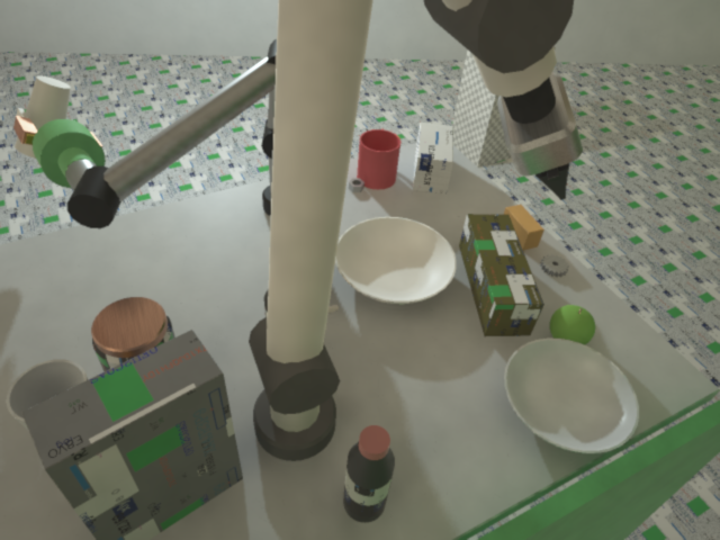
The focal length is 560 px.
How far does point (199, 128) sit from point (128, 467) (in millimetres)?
428

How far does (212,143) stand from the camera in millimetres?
2422

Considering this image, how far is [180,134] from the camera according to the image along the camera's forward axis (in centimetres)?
72.1

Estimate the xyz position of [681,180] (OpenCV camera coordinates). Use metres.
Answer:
(1.395, -0.388, 2.452)

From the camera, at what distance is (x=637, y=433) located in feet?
2.401

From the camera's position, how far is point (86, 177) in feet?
2.222

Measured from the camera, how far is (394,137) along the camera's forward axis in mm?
1050

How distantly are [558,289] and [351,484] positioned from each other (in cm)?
50.0

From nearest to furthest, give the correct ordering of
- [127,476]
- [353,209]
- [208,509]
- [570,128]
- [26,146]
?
1. [570,128]
2. [127,476]
3. [208,509]
4. [26,146]
5. [353,209]

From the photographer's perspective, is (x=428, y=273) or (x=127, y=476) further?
(x=428, y=273)

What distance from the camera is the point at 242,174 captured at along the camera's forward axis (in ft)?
7.477

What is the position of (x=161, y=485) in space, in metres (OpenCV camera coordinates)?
(-0.194, 0.211, 0.552)

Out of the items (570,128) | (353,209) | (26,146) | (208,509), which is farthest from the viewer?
(353,209)

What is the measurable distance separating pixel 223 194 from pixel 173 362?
0.567 metres

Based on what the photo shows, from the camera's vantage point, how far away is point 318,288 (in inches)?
19.76

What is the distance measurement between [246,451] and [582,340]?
47.6 centimetres

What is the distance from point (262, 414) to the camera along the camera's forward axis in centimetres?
67.8

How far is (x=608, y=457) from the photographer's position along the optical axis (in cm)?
72.6

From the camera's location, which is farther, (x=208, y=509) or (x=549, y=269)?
(x=549, y=269)

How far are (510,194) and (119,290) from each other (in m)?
1.785

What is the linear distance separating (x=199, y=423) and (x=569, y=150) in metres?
0.415

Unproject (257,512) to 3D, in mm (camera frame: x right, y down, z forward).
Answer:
(-115, 271, 631)

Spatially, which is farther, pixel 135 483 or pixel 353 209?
pixel 353 209
